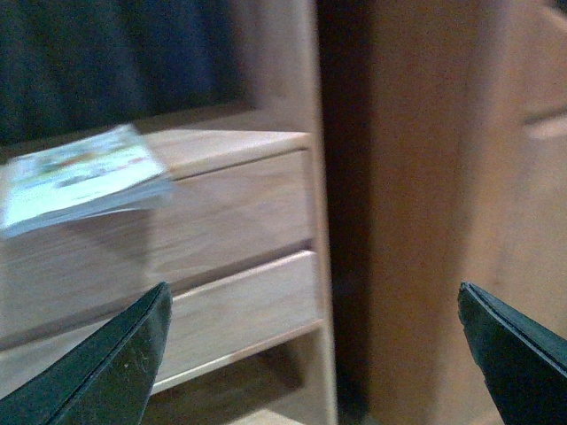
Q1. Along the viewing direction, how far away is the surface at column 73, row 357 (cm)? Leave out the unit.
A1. 7.0

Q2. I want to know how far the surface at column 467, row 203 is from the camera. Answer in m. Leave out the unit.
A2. 0.405

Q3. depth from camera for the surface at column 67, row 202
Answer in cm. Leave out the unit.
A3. 31.7

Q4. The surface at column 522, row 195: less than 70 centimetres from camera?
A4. yes

